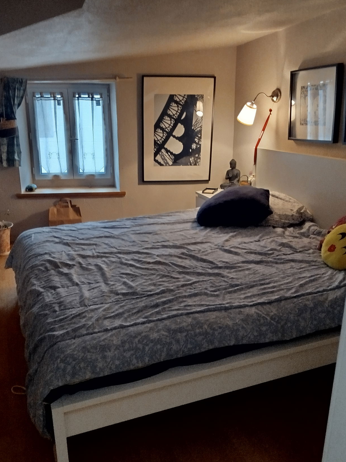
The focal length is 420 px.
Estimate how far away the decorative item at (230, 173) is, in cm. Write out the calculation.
Edge pixels: (234, 159), (222, 189)
Actual span ≈ 31.2 cm
Span in the image = sqrt((234 - 222)^2 + (189 - 159)^2) = 32 px
Depth = focal length * actual span / span in the image = 420 * 31.2 / 32 = 409.5 cm
